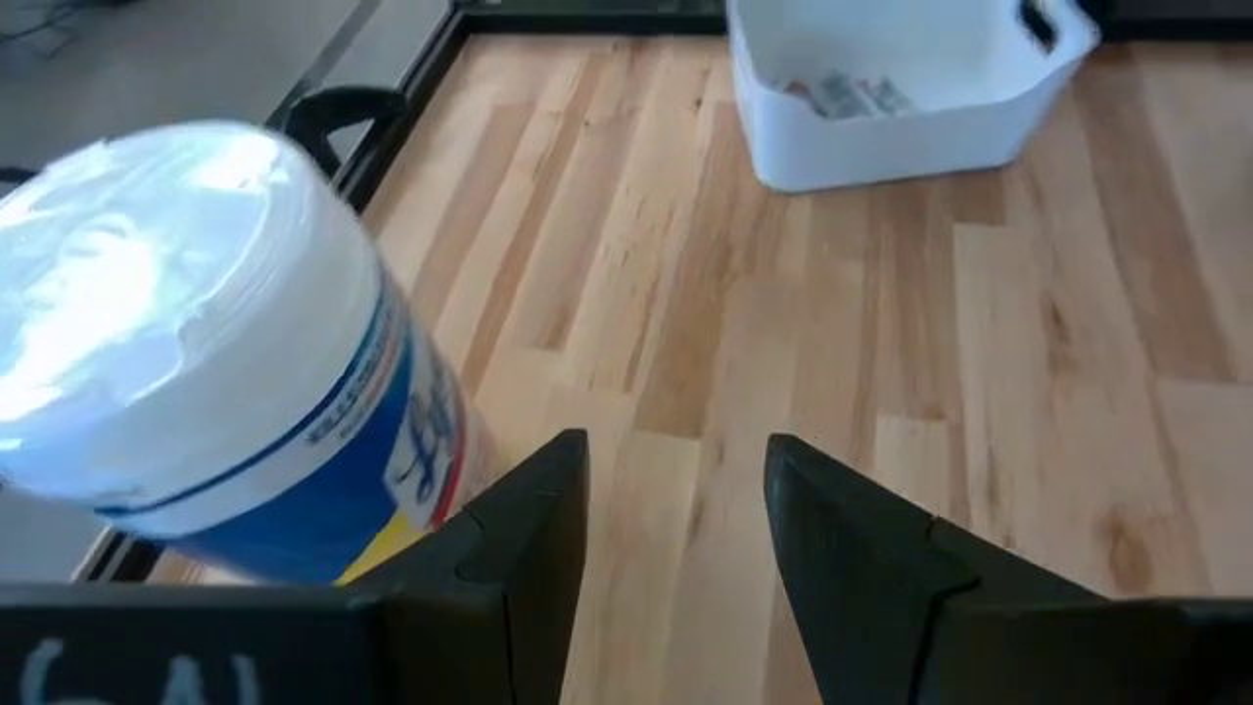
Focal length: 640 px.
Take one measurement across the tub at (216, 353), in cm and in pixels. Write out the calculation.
Actual span ≈ 13.0 cm
Opposite edges: (239, 124), (239, 570)
Span in pixels = 570 - 124 = 446 px
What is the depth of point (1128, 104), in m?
0.440
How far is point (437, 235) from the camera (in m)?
0.447
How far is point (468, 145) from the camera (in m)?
0.500
